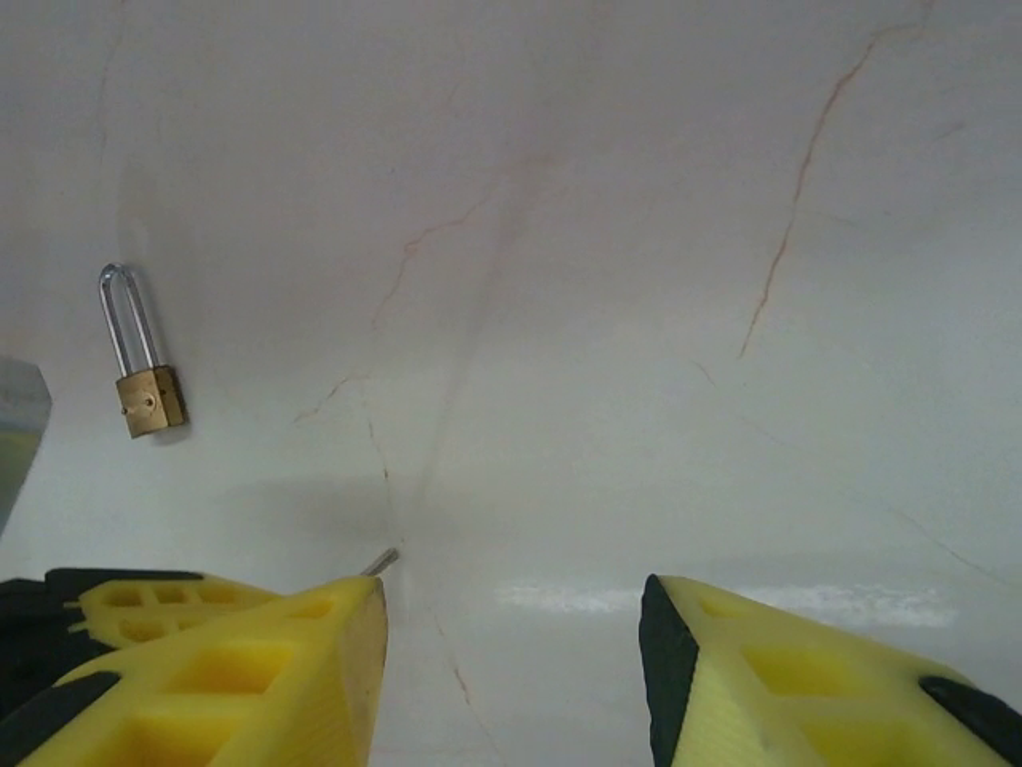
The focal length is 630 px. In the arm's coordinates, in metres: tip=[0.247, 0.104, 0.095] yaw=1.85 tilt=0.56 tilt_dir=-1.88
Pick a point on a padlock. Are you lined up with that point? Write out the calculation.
Padlock: pixel (150, 392)
Spot straight below the gripper: (663, 464)
Error right in the picture ≈ -0.206 m
Error up in the picture ≈ 0.003 m
Picture right, in the arm's axes = (cos(yaw), sin(yaw)) = (cos(1.85), sin(1.85)) = (-0.276, 0.961)
Picture up, in the arm's axes = (-sin(yaw), cos(yaw)) = (-0.961, -0.276)
Move = error right × picture right + error up × picture up = -0.206 × (-0.276, 0.961) + 0.003 × (-0.961, -0.276) = (0.054, -0.199) m
Goal = tip + move = (0.247, 0.104) + (0.054, -0.199) = (0.301, -0.095) m
Length of the move = √(0.054² + (-0.199)²) = 0.206 m
Lined up (within 0.02 m)? 0.206 ≥ 0.02, so no
